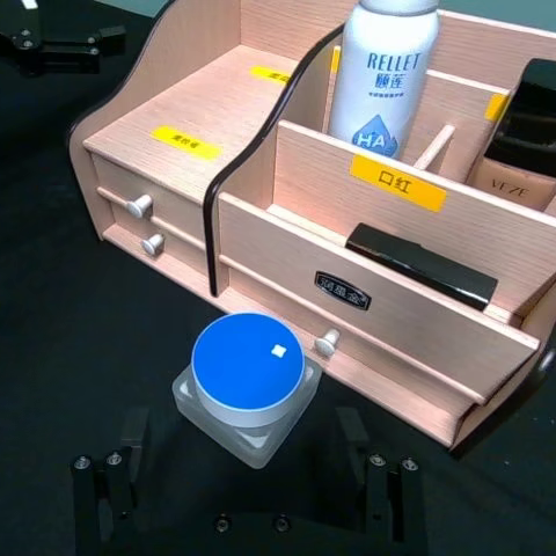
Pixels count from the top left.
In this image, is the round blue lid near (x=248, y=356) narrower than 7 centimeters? Yes
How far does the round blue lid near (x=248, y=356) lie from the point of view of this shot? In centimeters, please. 21.9 centimeters
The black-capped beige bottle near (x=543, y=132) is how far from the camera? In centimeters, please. 20.4 centimeters
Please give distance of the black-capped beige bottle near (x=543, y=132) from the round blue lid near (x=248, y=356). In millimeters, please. 169 millimeters
